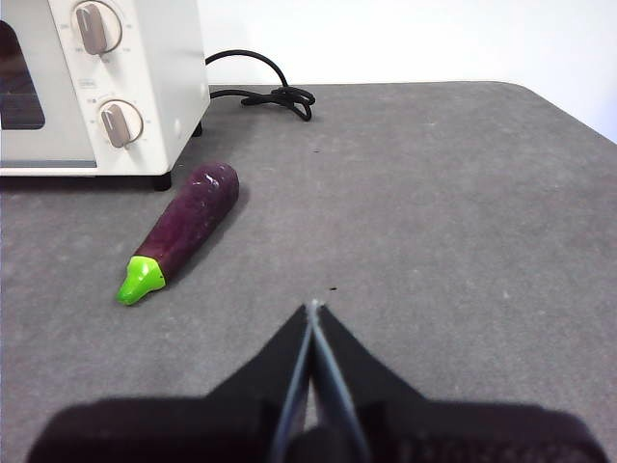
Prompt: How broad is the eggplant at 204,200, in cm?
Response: 3.5 centimeters

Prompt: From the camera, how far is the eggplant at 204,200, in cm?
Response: 35.3 centimeters

